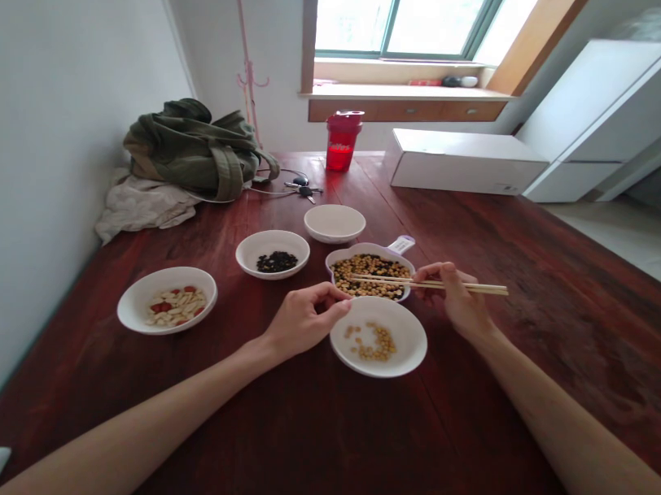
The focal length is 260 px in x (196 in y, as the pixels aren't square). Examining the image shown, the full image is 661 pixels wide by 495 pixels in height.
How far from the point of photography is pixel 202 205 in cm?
56.7

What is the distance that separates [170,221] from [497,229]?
0.712 m

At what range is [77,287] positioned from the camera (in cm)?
39.5

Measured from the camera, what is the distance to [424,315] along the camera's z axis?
1.333 ft

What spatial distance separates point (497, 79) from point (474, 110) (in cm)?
36.7

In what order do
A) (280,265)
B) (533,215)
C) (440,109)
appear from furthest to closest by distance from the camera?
(440,109) → (533,215) → (280,265)

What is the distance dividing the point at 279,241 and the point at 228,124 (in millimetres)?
464

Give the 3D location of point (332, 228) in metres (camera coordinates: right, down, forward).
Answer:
(0.002, -0.046, 0.472)

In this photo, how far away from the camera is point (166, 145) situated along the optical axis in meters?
0.510

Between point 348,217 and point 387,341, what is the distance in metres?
0.275

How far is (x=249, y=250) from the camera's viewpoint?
0.438m

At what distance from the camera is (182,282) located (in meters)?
0.386

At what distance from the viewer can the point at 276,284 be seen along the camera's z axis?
439 mm

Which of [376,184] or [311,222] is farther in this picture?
[376,184]

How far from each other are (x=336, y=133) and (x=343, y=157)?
95mm

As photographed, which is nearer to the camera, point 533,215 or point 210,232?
point 210,232

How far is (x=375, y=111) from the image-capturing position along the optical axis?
1782mm

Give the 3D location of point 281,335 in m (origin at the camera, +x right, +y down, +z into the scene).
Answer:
(-0.059, 0.136, 0.318)

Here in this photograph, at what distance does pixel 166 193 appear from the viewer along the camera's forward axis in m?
0.488

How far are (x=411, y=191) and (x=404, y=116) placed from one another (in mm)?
1597

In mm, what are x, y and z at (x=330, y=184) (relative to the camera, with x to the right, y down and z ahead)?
(-1, -231, 698)

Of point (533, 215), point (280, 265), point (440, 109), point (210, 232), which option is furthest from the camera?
point (440, 109)
